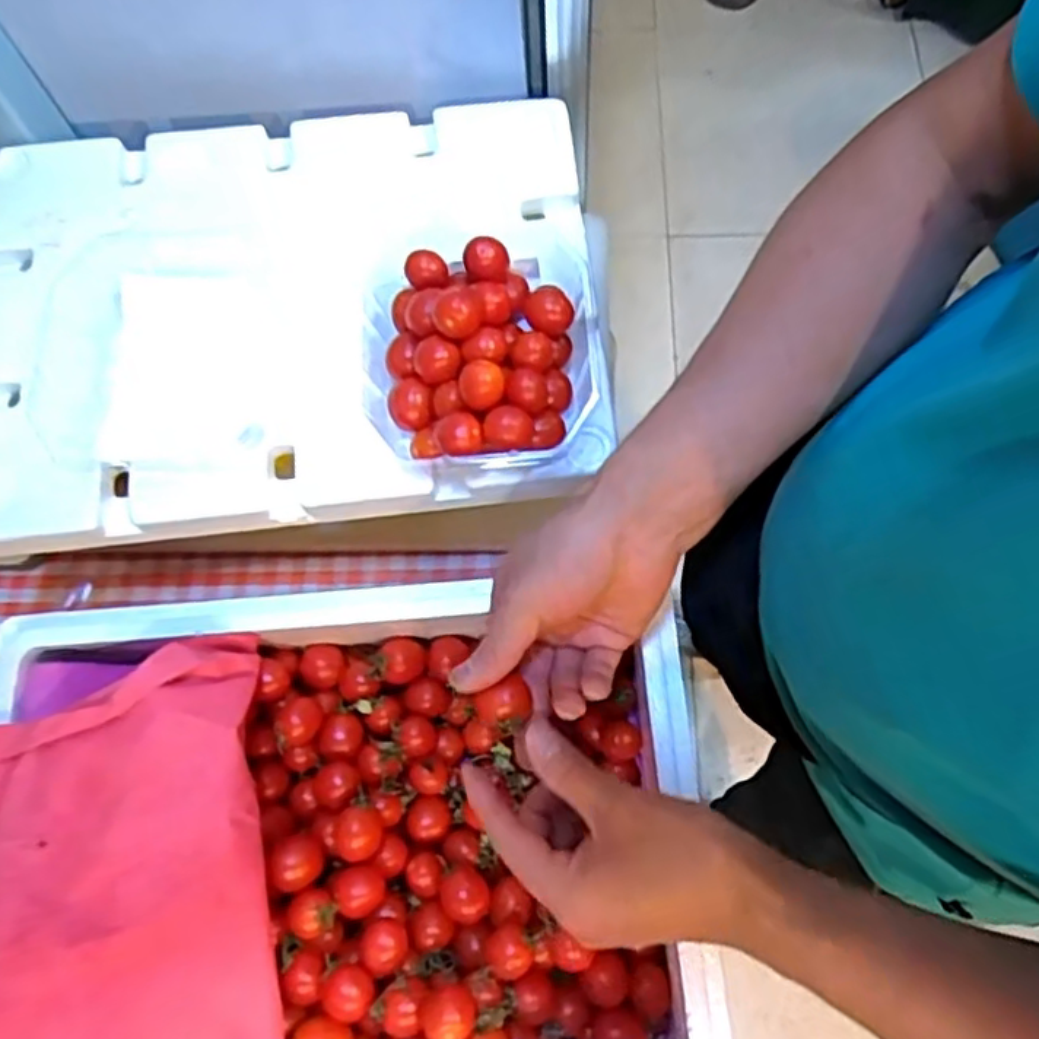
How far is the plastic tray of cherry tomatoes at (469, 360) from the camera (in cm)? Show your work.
Edges: (479, 236), (479, 455)
True span ≈ 13.2 cm
Span in the image = 455 - 236 = 219 px
Focal length ≈ 840 px
Depth = focal length · true span / span in the image = 840 · 13.2 / 219 = 50.6 cm
